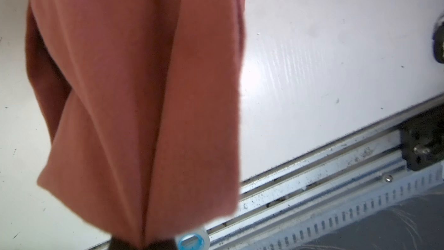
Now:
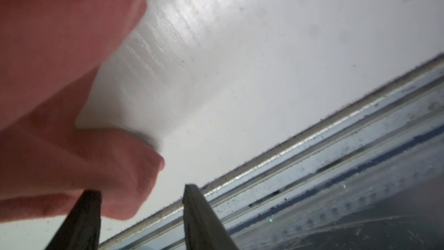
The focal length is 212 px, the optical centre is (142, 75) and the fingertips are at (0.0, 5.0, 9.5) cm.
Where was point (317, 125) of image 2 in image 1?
[305, 155]
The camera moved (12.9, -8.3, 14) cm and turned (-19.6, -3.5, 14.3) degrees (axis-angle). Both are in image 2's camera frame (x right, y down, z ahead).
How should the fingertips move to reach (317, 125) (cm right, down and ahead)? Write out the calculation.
In image 1: (305, 155)
Lens distortion: small, but non-square pixels can throw off triangulation
Depth ≈ 13.1 cm
Right of the camera ≈ 10.8 cm
Down from the camera ≈ 2.9 cm
Offset = (right, down, depth) - fingertips = (10.8, 2.9, 13.1) - (0.0, 5.0, 9.5) = (10.8, -2.1, 3.6) cm
Between the fingers? no
